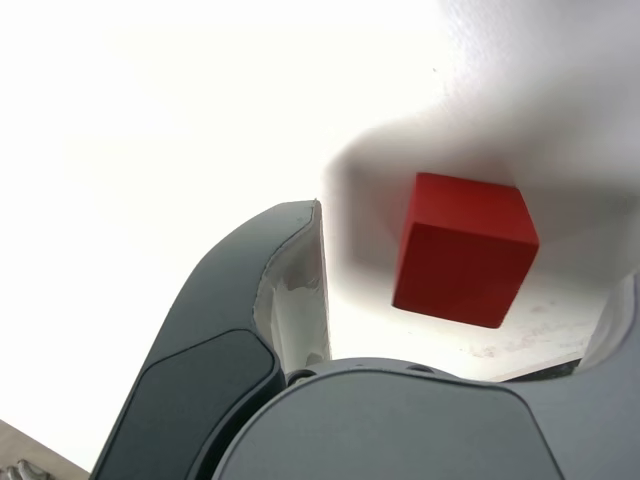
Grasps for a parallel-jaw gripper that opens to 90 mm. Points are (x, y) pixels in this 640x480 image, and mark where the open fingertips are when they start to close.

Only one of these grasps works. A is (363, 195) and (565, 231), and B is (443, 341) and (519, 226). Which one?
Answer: A

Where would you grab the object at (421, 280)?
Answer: [[370, 200], [539, 257]]

